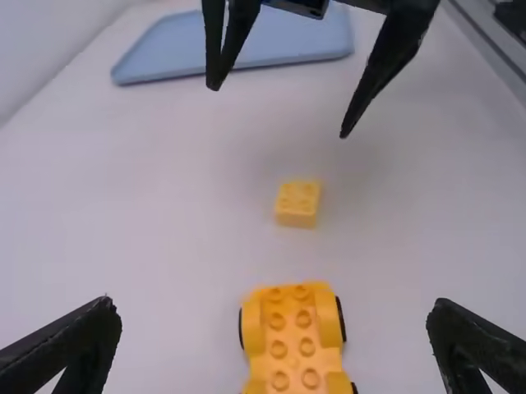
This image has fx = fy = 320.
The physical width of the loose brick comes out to 3.4cm.
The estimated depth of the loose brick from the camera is 24.7cm.
